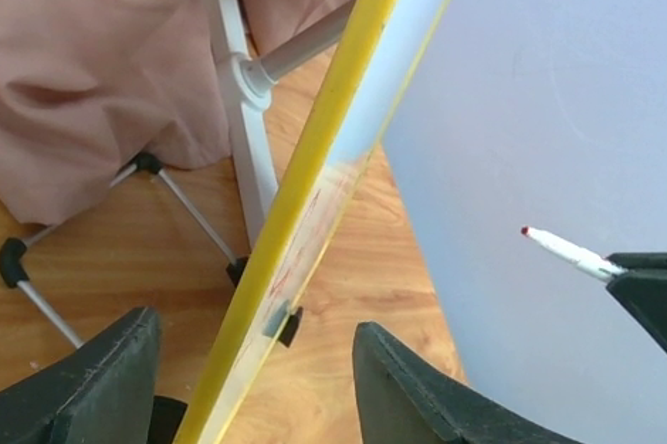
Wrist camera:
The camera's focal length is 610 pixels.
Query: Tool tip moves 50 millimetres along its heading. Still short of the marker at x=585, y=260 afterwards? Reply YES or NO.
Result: YES
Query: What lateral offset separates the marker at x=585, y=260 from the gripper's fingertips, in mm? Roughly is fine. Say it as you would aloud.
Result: right: one hundred fifty-three millimetres
